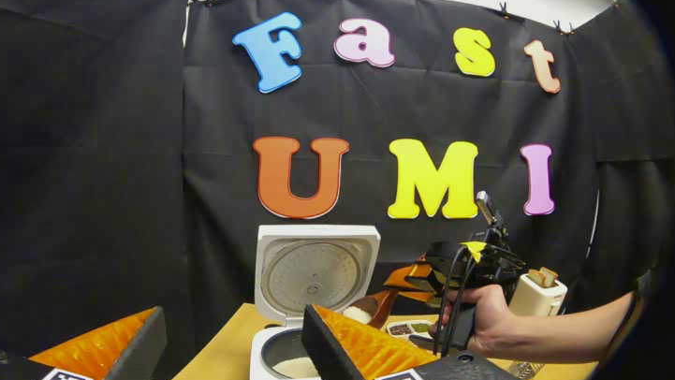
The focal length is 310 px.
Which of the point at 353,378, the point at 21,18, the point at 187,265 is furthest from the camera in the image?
the point at 187,265

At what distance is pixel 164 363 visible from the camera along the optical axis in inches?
29.78

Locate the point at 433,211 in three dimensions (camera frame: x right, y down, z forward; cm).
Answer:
(33.3, 8.4, 98.3)

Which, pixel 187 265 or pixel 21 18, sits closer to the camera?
pixel 21 18

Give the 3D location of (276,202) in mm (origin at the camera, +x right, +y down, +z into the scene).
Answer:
(-195, 47, 954)

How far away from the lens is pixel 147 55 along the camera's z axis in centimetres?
69.2

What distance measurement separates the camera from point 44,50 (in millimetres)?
348

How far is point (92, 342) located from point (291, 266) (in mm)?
451

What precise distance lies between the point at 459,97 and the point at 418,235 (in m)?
0.55

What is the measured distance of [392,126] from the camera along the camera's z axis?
38.14 inches

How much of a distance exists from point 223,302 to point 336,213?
0.55m

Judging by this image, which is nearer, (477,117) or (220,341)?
(220,341)

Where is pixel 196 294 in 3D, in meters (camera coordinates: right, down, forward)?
(-0.490, 0.447, 0.947)

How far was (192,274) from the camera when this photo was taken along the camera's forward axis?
0.93m

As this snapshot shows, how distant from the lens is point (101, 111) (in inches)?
22.10

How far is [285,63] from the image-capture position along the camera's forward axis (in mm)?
932

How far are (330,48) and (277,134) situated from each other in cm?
39.6

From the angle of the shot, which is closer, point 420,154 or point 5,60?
point 5,60

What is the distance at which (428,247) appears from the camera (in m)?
0.99

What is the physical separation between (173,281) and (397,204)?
0.79m

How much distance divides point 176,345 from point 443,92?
138.5 centimetres

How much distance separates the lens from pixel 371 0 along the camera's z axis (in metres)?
0.92

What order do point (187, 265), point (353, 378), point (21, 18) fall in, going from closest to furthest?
point (353, 378) → point (21, 18) → point (187, 265)
